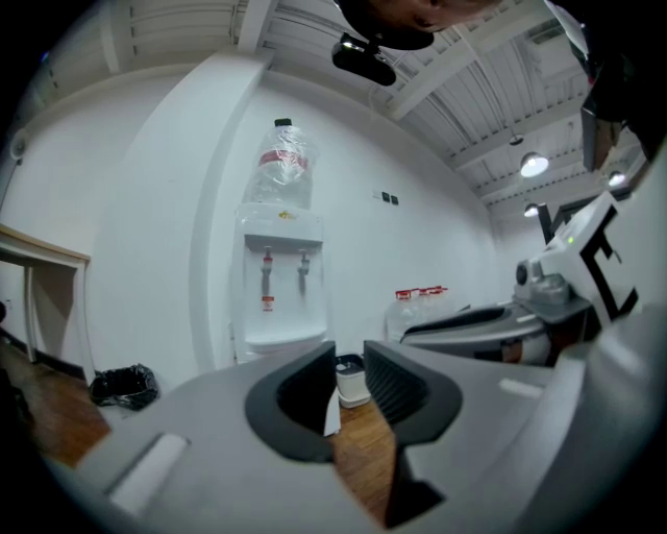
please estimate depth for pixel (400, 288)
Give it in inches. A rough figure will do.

49

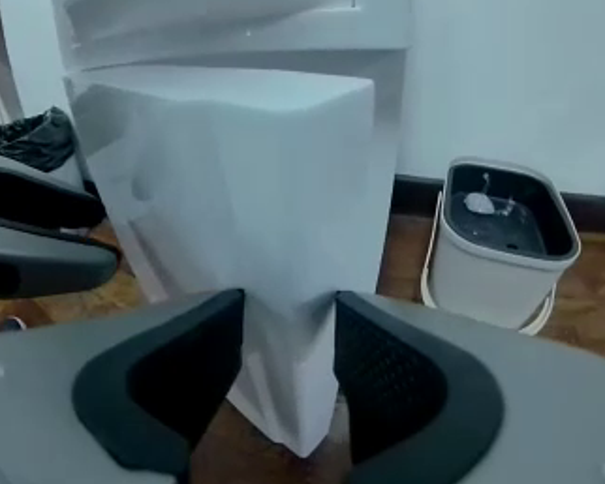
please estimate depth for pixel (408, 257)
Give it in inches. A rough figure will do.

20

